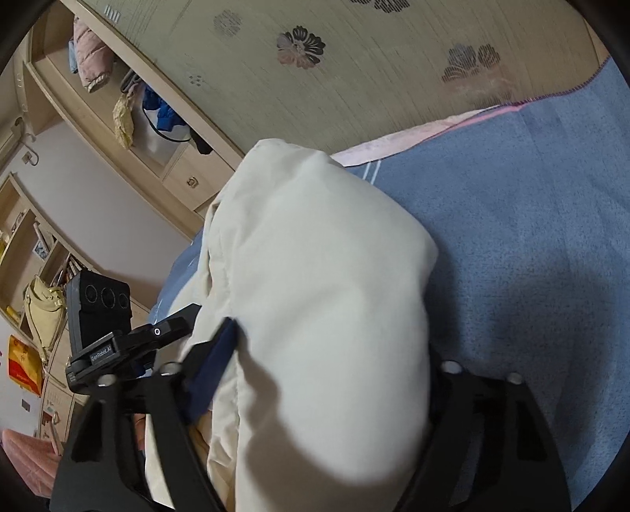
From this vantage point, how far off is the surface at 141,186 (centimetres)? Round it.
The surface at 141,186 sits about 80cm away.
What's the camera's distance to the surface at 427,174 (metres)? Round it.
Roughly 0.19m.
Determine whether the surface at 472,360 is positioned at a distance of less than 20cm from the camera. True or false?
true
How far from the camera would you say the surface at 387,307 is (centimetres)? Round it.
I'd say 8cm.
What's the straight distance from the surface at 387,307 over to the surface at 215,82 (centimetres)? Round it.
About 51cm apart.
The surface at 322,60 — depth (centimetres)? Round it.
The depth is 29cm.
